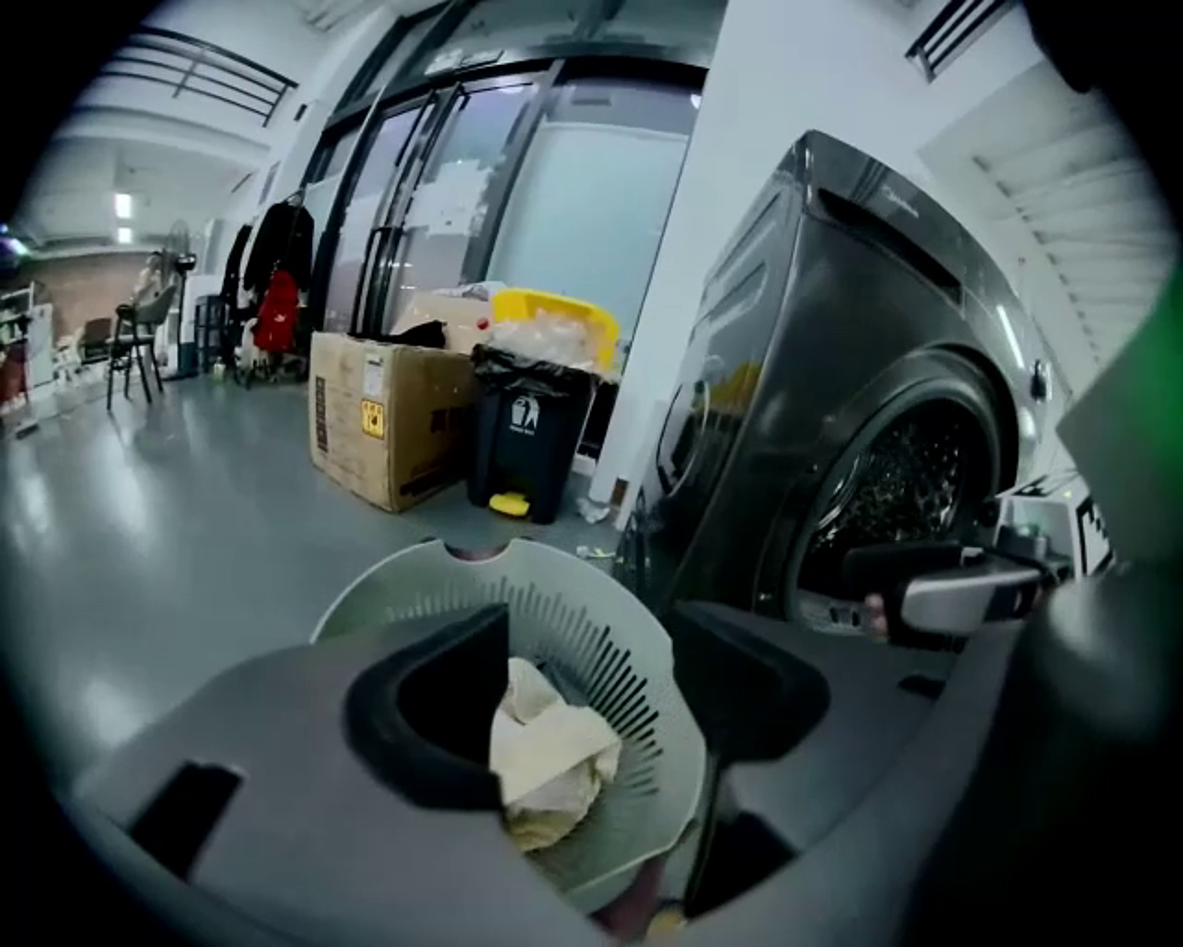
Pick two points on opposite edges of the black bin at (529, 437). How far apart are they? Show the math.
Actual size ≈ 31.8 cm
Edges: (476, 425), (574, 451)
Size in the image = √((574 - 476)² + (451 - 425)²) = 101 px
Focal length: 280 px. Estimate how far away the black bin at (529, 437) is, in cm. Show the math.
Distance = focal length · actual size / size in the image = 280 · 31.8 / 101 = 88.2 cm
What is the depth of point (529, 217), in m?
1.18
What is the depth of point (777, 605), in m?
0.27
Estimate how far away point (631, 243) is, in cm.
115.0
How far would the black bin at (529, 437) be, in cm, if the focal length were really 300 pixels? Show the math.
Distance = focal length · actual size / size in the image = 300 · 31.8 / 101 = 94.5 cm
